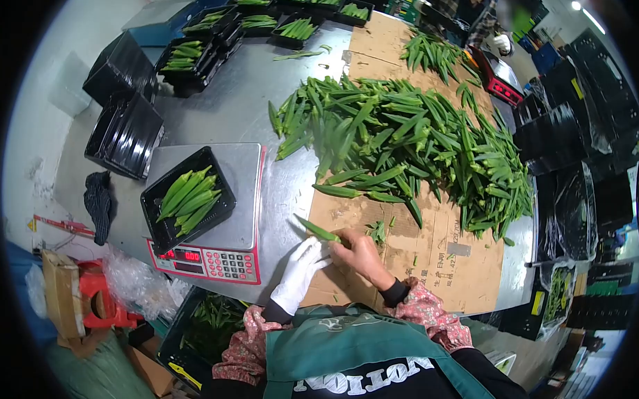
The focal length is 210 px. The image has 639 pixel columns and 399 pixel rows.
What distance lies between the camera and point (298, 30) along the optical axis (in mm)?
581

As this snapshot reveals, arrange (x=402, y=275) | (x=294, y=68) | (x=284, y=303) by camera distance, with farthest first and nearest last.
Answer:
(x=294, y=68) > (x=402, y=275) > (x=284, y=303)

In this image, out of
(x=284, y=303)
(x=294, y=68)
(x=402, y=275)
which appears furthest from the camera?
(x=294, y=68)

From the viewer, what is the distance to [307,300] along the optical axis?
1.521 ft

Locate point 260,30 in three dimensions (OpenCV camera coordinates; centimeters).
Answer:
(-22.3, -61.3, 57.2)

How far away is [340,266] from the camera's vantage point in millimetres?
488

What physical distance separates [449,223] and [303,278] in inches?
17.25

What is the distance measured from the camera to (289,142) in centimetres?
52.4

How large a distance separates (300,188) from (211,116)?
348 mm

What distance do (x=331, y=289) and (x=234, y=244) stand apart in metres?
0.25

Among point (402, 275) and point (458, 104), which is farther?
point (458, 104)

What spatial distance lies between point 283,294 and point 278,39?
77.5 centimetres

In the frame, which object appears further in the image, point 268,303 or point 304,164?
point 304,164

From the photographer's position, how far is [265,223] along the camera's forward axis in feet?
1.64

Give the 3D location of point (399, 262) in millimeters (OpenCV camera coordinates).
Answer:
(202, 160, 498)

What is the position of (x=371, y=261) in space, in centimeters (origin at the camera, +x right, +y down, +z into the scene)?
(9.5, 11.3, 37.2)

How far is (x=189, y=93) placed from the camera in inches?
21.78

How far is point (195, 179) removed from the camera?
36.6 cm

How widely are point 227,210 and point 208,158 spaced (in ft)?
0.38

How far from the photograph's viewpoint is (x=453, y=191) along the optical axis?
553mm

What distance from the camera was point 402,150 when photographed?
0.50 metres

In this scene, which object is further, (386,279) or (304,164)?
(304,164)

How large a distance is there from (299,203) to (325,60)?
1.587 ft
